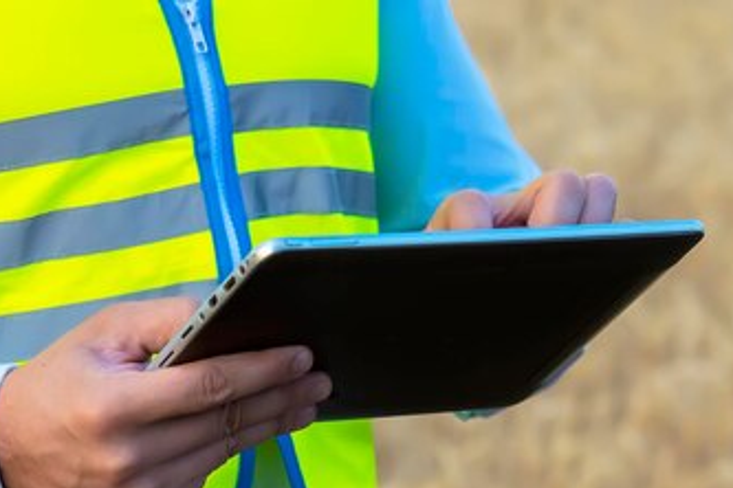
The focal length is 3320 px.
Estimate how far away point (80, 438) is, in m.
1.61
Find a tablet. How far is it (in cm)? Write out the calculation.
Pixel: (434, 308)
Endpoints: (152, 361), (703, 234)
Size in the image = sqrt((703 - 152)**2 + (361 - 234)**2) = 565 px
Actual size ~ 28.8 cm
Distance = focal length * actual size / size in the image = 3320 * 28.8 / 565 = 169.2 cm
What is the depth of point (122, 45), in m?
1.79
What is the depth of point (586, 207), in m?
1.93
